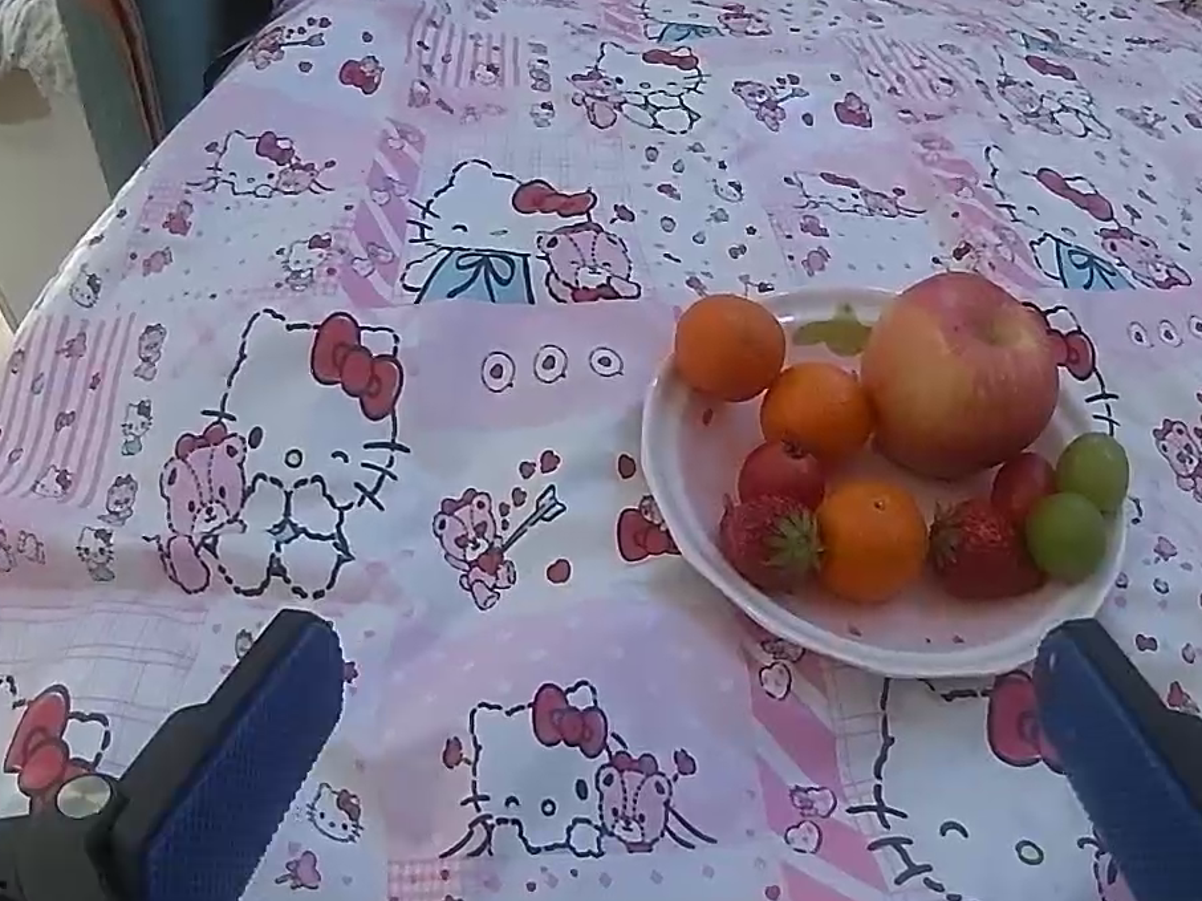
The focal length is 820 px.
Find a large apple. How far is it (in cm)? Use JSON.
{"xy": [963, 373], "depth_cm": 28.7}
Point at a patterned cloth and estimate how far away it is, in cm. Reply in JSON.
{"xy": [443, 386], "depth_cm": 32.1}
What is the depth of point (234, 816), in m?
0.072
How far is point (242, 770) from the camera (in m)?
0.076
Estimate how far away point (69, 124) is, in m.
0.572
